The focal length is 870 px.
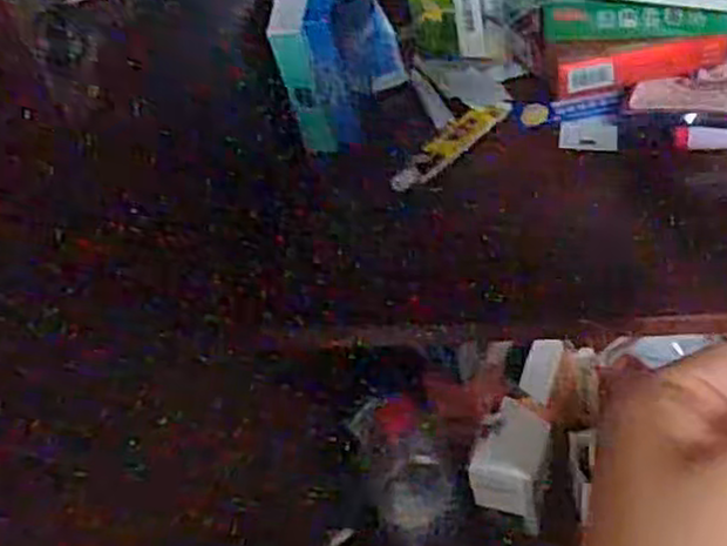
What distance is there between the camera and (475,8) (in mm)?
627

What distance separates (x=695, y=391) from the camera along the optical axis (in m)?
0.230

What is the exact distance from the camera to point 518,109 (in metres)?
0.606

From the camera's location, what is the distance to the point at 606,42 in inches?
22.23

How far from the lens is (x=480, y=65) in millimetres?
650

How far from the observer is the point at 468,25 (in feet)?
2.076

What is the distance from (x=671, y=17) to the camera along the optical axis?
56.1 centimetres

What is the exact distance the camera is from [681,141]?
0.547m

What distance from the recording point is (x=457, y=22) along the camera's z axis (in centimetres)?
63.2
